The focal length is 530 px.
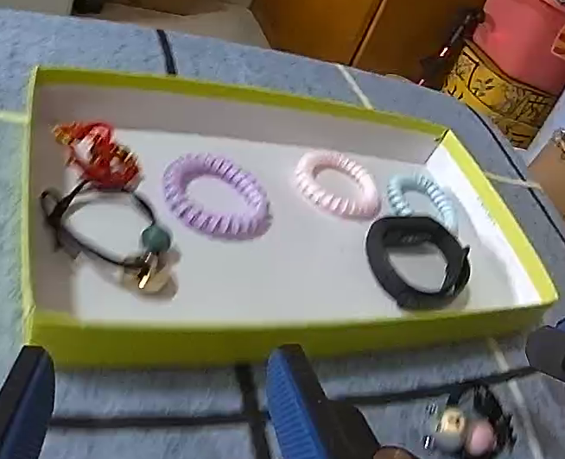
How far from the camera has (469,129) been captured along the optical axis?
464 mm

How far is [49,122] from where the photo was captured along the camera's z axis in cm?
25.2

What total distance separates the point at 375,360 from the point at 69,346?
5.36 inches

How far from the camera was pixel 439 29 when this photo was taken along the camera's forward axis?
112.5 centimetres

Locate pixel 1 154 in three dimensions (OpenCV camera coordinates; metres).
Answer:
(-0.133, -0.036, 0.227)

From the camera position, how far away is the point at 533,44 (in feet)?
3.225

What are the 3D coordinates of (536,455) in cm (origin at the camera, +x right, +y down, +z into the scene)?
(13.8, 11.4, 23.7)

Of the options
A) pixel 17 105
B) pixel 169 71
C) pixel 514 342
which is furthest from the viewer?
pixel 169 71

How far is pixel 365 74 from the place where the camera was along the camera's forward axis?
44.8 cm

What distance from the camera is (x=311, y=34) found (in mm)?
1330

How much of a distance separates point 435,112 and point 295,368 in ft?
1.295

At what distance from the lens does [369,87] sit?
0.432 m

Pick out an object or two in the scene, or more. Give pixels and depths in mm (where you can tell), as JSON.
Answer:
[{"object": "red cord ornament", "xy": [98, 149]}, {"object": "bead", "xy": [110, 231], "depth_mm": 222}, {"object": "green-rimmed tray", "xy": [252, 341], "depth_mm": 189}]

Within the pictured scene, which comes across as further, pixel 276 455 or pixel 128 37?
pixel 128 37

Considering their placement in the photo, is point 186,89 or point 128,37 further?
point 128,37

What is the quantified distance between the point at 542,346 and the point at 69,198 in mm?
216

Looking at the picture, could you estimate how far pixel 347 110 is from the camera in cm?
32.6
